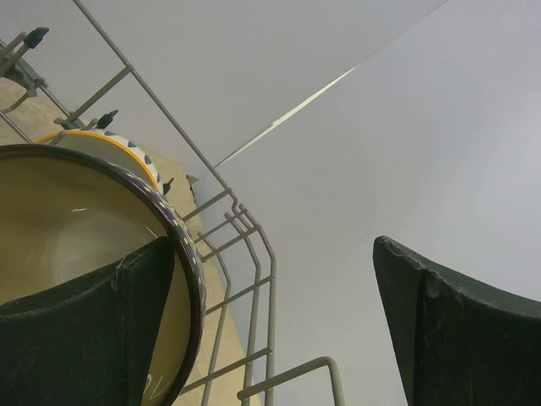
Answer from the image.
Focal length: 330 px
Q: How far apart, point to point, are the surface at (403,216) and the surface at (199,56)?
A: Roughly 0.371 meters.
Q: which is nearer, the surface at (340,225) or the surface at (482,272)
A: The surface at (482,272).
Q: Which is the far one, the surface at (277,369) or the surface at (463,288)?
A: The surface at (277,369).
Q: So how far is the surface at (277,369) from the surface at (320,307)?
A: Roughly 0.113 meters.
Q: Please verify whether the lens is less than 0.3 meters from the surface at (320,307). (Y/N)
A: N.
Q: What's the depth of the surface at (403,216) in this frame?
A: Roughly 0.482 meters.
Q: So how far away from us is the surface at (199,56) in this picture?
A: Roughly 0.464 meters.
